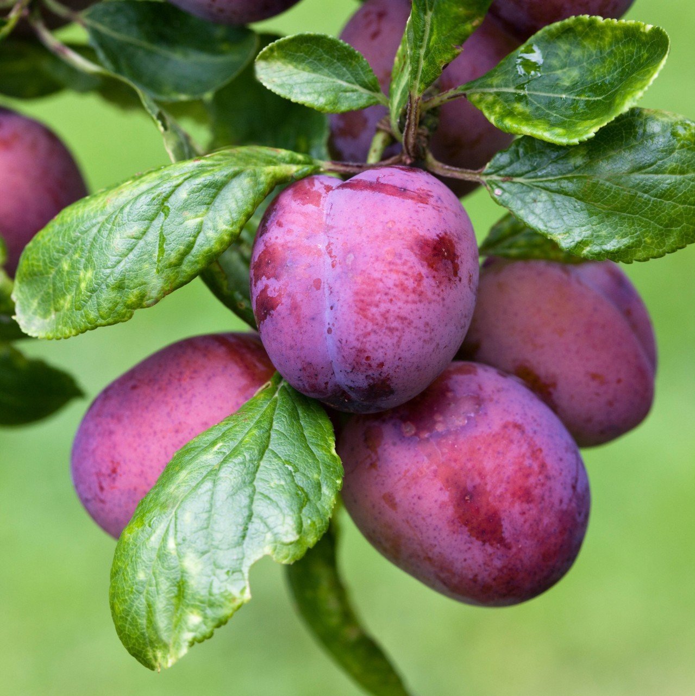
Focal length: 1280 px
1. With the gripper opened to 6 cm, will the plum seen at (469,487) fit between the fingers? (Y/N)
Y.
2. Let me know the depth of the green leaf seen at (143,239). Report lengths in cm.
Approx. 22.2 cm.
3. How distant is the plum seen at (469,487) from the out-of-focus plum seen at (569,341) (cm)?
Approx. 5.3 cm.
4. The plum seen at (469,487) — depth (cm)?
Approx. 24.6 cm.
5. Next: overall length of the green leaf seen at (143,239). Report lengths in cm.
Approx. 5.7 cm.
